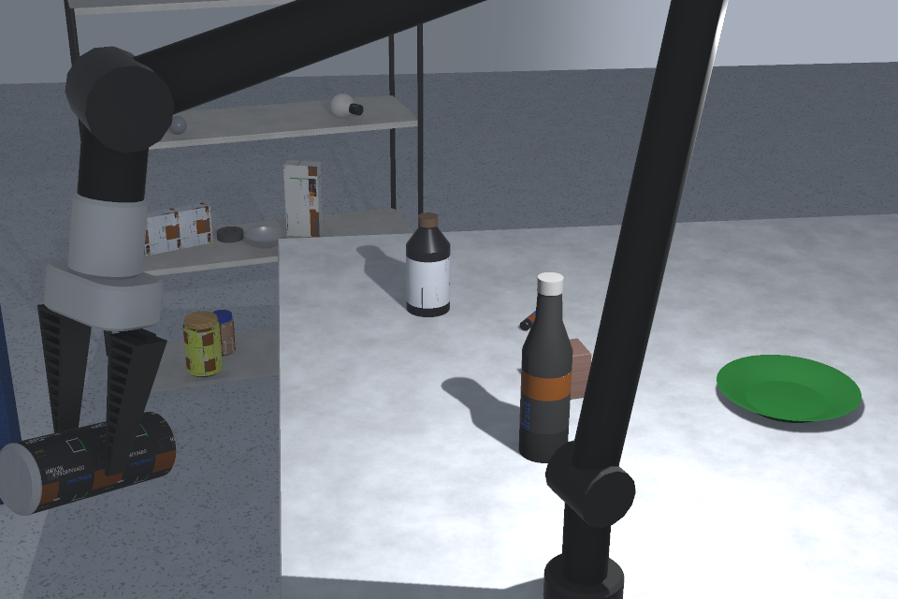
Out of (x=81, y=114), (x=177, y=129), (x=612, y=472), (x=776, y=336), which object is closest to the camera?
(x=81, y=114)

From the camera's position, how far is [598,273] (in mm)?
2021

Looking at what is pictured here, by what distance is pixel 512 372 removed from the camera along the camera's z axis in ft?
5.570

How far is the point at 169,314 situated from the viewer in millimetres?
3422

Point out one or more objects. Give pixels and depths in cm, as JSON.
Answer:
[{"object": "bottle", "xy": [545, 375], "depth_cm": 143.5}, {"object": "plate", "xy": [789, 387], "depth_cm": 165.4}]

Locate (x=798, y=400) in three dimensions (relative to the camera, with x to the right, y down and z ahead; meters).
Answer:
(0.461, 0.133, 1.623)

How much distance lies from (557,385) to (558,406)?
2.9 centimetres

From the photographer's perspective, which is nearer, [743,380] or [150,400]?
[743,380]

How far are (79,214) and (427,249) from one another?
38.56 inches

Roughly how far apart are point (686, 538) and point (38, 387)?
82.83 inches

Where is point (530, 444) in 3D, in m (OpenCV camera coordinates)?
(0.098, 0.174, 1.479)

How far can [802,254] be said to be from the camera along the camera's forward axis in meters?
2.106

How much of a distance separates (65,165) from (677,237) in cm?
310.1

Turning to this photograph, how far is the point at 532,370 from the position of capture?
4.721 ft

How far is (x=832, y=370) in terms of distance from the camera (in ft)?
5.451

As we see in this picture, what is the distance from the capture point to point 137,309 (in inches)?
34.50

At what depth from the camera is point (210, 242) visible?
3036 mm

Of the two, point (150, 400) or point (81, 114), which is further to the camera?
point (150, 400)
